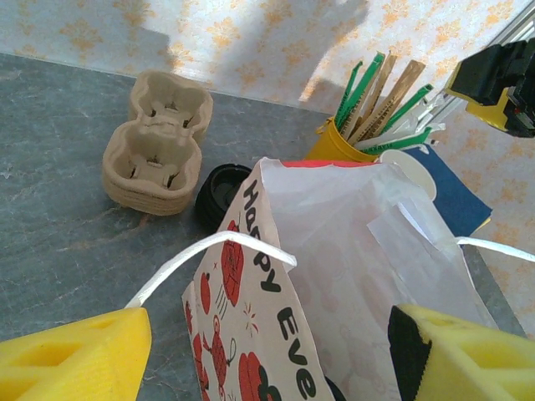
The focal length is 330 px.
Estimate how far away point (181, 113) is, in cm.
49.1
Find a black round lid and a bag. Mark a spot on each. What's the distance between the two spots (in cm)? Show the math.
Black round lid: at (218, 191), depth: about 43.1 cm
Bag: at (372, 244), depth: about 26.5 cm
Difference in the image plane: about 15.4 cm
Depth difference = 43.1 - 26.5 = 16.6 cm
Straight-line distance = sqrt(difference in the image plane^2 + depth difference^2) = sqrt(15.4^2 + 16.6^2) = 22.6 cm
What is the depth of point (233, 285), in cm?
21.8
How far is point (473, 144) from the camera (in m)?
0.751
